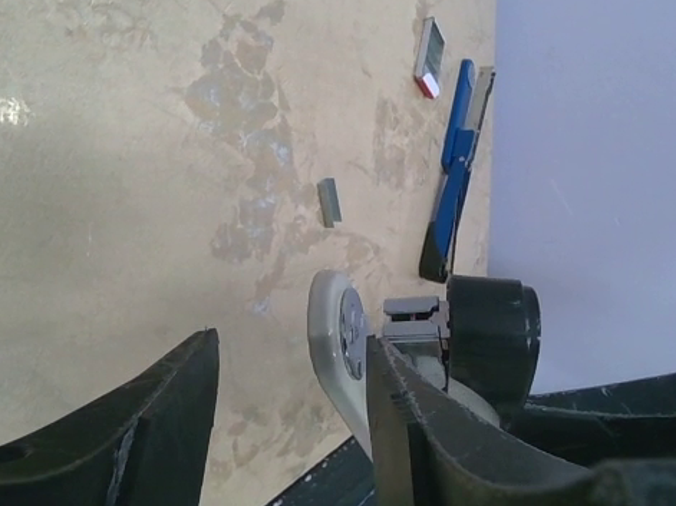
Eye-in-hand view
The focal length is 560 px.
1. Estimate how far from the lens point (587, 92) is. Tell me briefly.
Around 0.783m.
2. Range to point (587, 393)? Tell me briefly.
0.246m or so.
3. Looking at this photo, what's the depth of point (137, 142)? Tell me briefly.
Somewhere near 0.267m.
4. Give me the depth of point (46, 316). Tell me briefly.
0.232m or so.
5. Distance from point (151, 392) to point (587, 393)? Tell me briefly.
Around 0.209m.
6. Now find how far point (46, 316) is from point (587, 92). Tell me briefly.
Around 0.767m.
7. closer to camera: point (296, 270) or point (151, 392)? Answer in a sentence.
Point (151, 392) is nearer.
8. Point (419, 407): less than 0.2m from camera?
Yes
